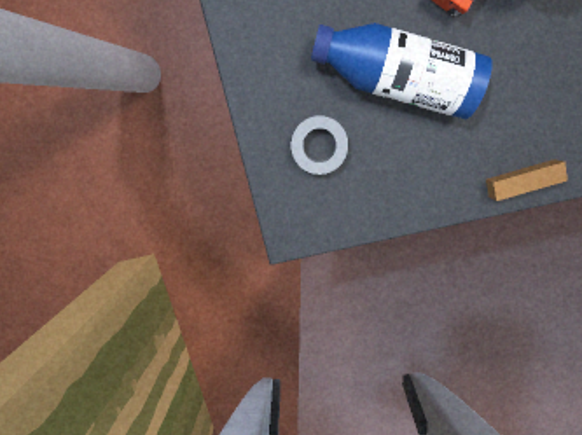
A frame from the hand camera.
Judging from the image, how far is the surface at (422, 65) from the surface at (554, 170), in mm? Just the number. 173
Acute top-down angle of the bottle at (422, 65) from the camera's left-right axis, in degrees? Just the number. 14
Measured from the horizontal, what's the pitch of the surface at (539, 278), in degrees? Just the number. 90
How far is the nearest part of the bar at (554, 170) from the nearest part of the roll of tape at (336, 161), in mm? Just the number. 145
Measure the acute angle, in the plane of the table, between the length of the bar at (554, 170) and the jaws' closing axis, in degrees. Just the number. 15
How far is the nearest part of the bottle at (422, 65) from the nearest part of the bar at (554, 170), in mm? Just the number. 69
